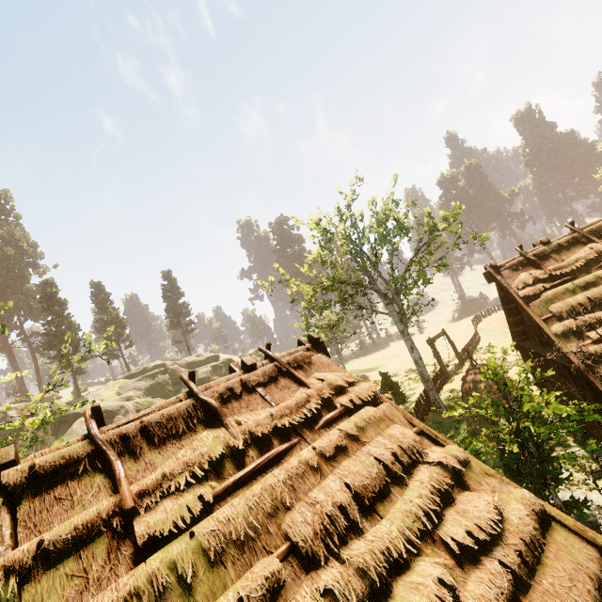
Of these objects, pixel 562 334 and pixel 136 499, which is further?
pixel 562 334

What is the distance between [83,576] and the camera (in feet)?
11.5

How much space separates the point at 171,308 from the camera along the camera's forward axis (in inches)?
2014

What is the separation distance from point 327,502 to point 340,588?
38.5 inches

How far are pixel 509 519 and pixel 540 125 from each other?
345ft

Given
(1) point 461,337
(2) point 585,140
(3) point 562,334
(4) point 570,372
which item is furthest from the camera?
(2) point 585,140

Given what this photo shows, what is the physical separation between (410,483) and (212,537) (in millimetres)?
3138

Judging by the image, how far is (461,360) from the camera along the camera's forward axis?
2838cm

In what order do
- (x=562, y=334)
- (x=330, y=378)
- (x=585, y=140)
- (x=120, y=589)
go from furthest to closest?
(x=585, y=140)
(x=562, y=334)
(x=330, y=378)
(x=120, y=589)

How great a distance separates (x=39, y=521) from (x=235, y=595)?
2.77 m

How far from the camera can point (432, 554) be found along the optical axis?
4000mm

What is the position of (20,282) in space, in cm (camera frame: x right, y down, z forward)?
(-4862, -318, 5212)

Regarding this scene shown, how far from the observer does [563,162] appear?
248 feet

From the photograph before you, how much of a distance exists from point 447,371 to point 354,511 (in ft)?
81.7

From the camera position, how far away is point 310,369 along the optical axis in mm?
7359

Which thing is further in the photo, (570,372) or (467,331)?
(467,331)

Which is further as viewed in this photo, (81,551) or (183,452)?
(183,452)

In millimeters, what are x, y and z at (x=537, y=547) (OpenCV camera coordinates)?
(3270, 3413, 4160)

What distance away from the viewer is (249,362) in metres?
6.89

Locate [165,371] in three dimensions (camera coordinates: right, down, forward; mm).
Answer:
(-18542, 9560, 41062)

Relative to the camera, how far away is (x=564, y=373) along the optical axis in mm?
11852

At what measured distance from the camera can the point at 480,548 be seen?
13.4ft

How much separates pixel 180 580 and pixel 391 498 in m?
3.07
